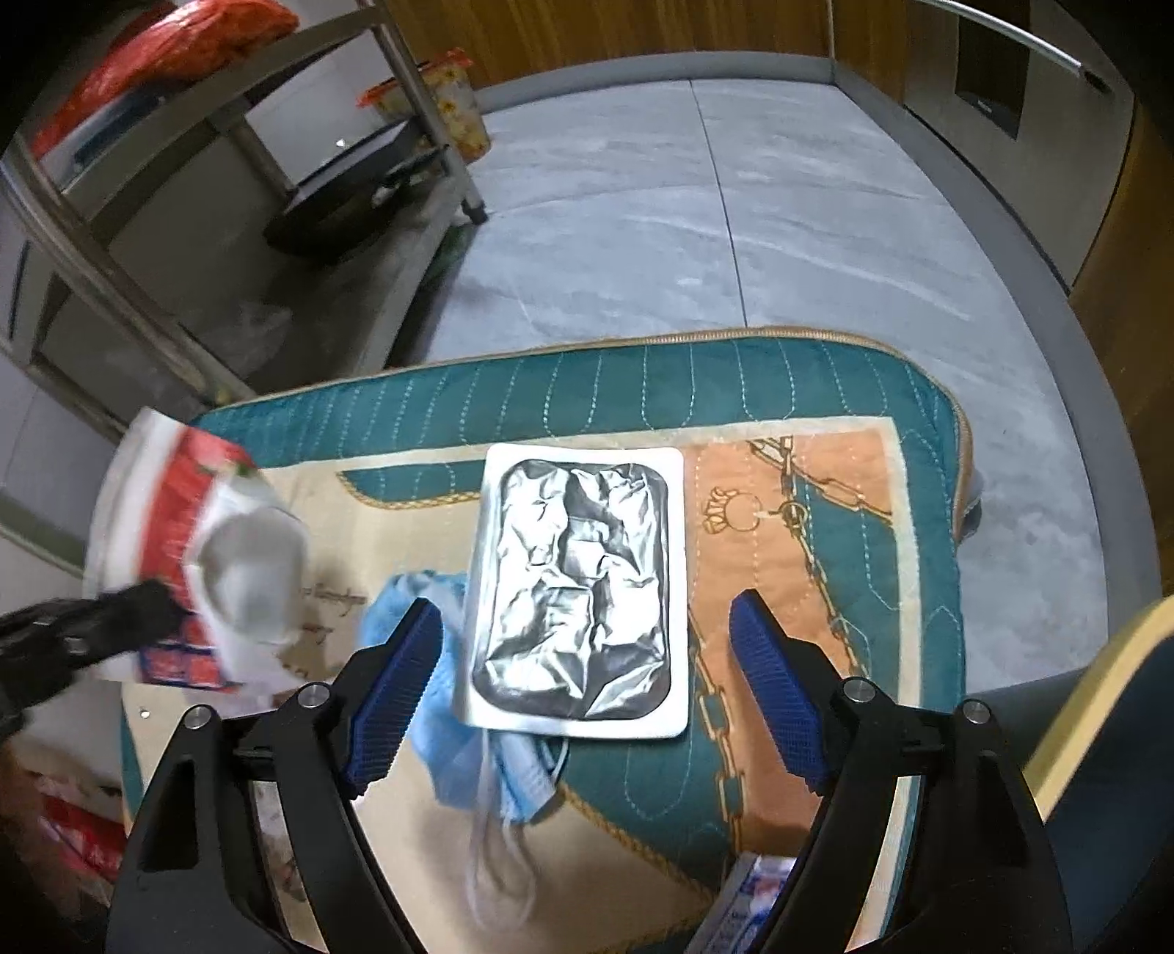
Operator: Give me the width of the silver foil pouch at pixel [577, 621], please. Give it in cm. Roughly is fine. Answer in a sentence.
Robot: From the image, the width of the silver foil pouch at pixel [577, 621] is estimated at 6 cm.
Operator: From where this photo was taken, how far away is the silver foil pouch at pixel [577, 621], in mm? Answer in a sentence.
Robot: The z-distance from the camera to the silver foil pouch at pixel [577, 621] is 124 mm.
